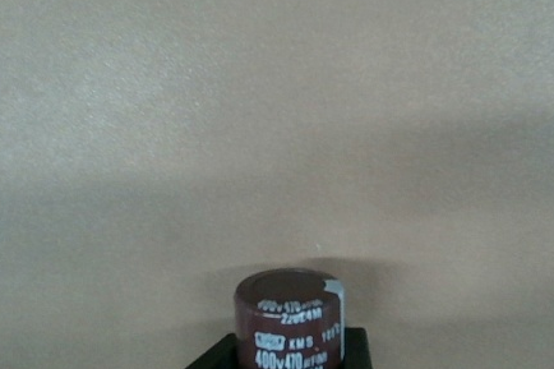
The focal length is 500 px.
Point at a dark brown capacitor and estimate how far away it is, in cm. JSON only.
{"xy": [287, 308], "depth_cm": 12.0}
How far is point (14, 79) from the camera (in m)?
0.164
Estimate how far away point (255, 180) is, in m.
0.163
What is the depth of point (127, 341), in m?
0.172
